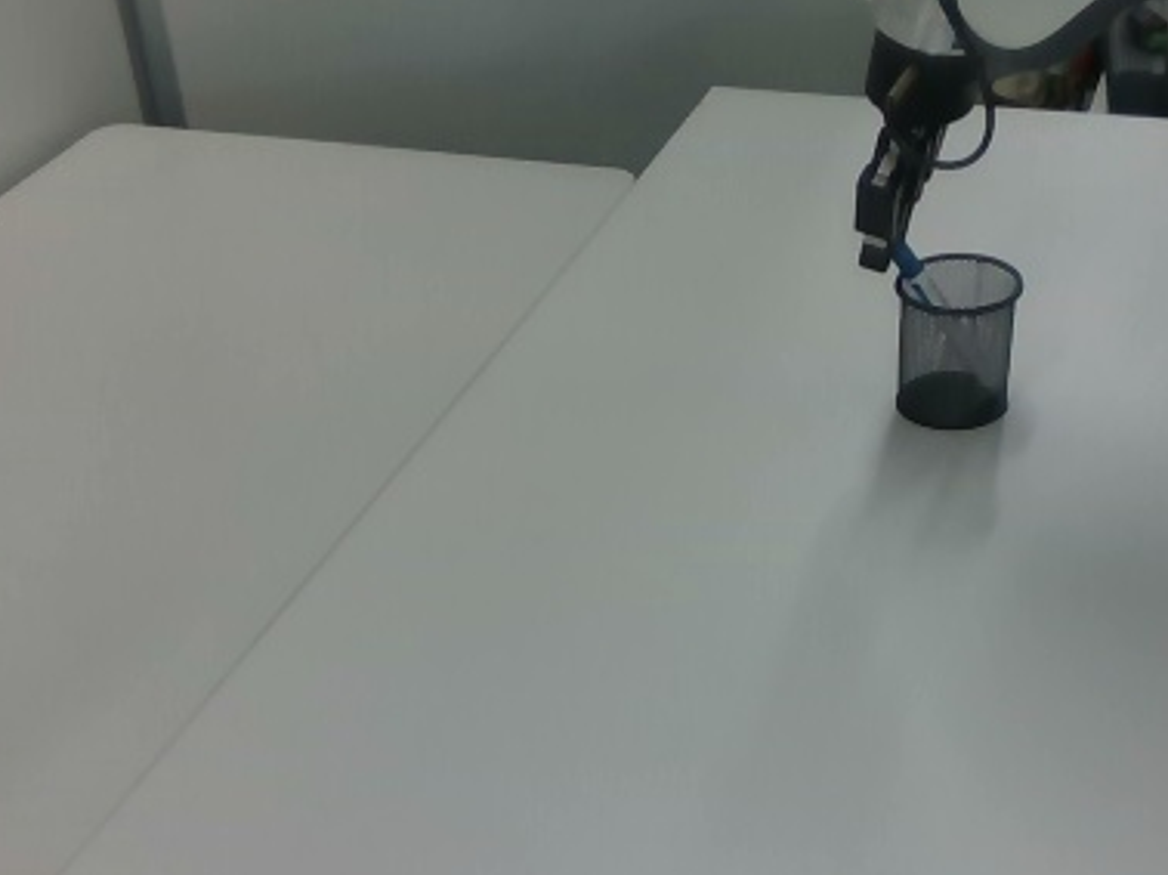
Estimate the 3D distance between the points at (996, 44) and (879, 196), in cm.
19.4
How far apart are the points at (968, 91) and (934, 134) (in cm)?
5.8
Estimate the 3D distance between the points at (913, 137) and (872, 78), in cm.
4.6
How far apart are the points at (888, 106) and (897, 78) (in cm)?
2.1
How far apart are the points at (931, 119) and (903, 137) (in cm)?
2.2
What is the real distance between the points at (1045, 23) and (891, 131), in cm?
21.1
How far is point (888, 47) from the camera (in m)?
1.211
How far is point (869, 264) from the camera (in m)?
1.322
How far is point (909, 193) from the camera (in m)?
1.277
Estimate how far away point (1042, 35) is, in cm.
104.2
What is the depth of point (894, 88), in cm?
122.0
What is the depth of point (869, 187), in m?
1.242
